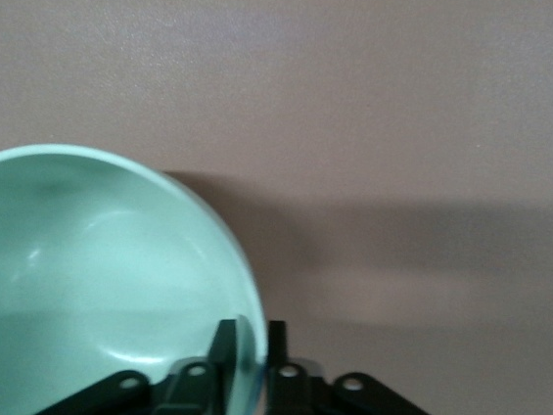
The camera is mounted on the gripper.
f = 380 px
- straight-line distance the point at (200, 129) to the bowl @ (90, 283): 8.7 centimeters
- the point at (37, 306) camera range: 16.6 centimeters
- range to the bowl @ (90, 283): 17.2 centimeters
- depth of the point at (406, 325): 18.7 centimeters
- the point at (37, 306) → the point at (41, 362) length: 2.4 centimeters
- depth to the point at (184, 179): 18.3 centimeters
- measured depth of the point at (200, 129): 17.8 centimeters
